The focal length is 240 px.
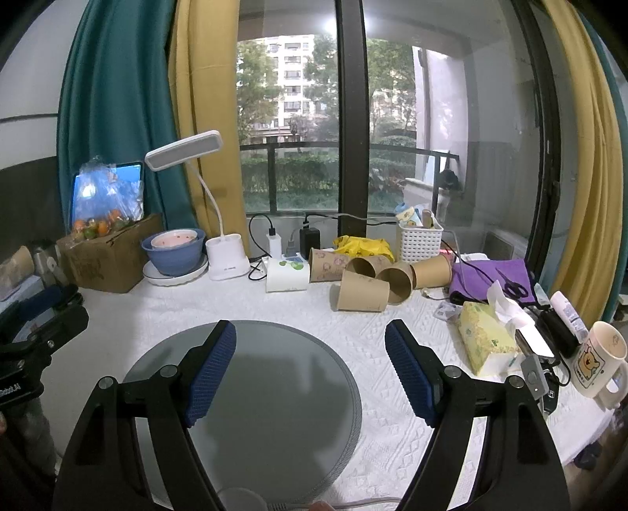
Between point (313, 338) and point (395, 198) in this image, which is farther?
point (395, 198)

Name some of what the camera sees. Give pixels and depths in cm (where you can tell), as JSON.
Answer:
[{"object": "white desk lamp", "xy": [228, 263], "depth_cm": 55.1}, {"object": "plate", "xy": [176, 280], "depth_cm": 47.7}, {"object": "white basket", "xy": [419, 244], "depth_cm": 48.1}, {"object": "round grey mat", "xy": [251, 397], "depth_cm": 24.4}, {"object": "tissue pack", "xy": [487, 338], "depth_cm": 24.1}, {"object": "bear mug", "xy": [601, 360]}]

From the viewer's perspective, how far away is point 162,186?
526 millimetres

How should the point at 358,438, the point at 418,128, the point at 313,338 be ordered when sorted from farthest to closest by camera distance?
the point at 418,128
the point at 313,338
the point at 358,438

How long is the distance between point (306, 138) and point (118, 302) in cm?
61.9

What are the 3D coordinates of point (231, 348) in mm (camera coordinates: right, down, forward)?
(-36, 42, 104)

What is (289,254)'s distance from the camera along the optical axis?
0.571 m

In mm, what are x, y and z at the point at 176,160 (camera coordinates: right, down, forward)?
(-242, -176, 366)

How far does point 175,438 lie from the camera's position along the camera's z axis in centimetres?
4.3

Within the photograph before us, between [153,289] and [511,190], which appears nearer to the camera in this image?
[153,289]

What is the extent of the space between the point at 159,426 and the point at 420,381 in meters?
0.084

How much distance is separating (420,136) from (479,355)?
589 mm

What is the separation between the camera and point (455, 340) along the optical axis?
0.309 meters

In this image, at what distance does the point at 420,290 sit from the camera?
1.484ft

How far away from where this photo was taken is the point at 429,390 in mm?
64

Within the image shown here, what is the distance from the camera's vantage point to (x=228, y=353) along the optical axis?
0.100 metres

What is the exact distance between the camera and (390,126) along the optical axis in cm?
56.3

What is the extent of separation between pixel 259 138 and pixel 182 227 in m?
0.316
